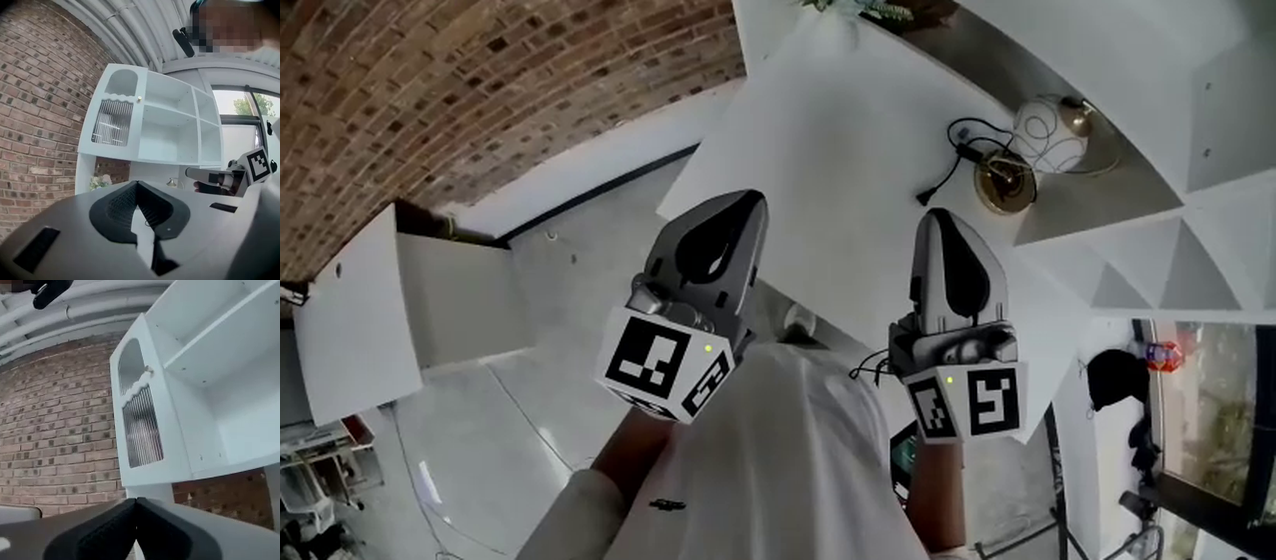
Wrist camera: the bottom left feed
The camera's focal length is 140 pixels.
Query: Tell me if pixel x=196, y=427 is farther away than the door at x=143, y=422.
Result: No.
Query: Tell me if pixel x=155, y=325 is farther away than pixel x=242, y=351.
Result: Yes.
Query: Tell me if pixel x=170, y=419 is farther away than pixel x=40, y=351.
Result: No.
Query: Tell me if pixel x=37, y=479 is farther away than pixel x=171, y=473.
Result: Yes.
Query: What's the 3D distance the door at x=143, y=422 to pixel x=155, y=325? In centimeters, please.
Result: About 41.4 cm.
